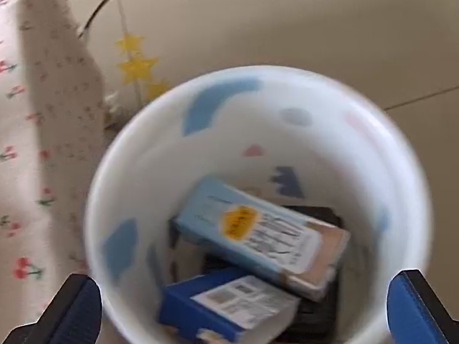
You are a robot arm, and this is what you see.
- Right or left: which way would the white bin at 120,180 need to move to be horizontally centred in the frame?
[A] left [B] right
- [B] right
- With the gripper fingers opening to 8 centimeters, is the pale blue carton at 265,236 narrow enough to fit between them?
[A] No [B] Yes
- [B] Yes
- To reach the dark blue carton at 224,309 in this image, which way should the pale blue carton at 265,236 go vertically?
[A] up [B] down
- [B] down
